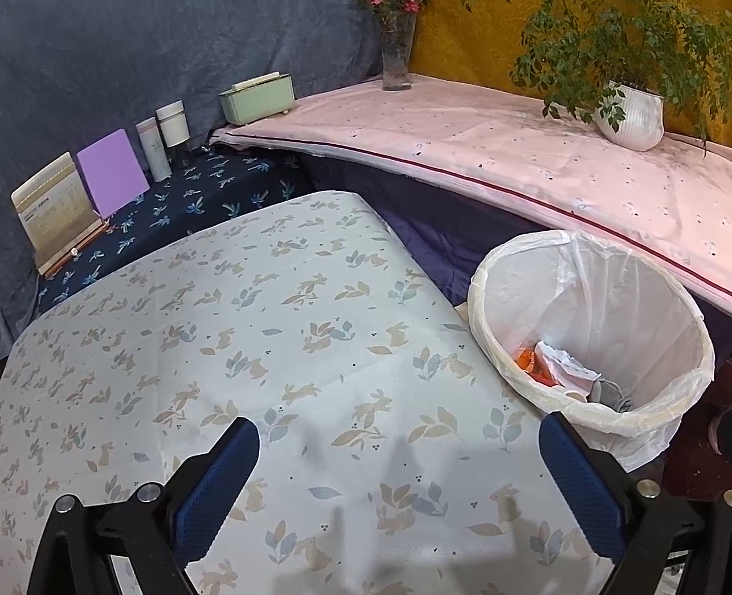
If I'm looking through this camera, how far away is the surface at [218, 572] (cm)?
Approximately 15.9 centimeters

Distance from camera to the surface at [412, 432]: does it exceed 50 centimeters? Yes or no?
No

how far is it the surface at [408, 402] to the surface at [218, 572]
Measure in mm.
Approximately 182 millimeters

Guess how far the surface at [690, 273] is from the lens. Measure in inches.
Approximately 10.4 inches

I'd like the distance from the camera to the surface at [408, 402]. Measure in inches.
Approximately 9.4 inches

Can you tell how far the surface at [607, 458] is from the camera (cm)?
Approximately 7.0 centimeters

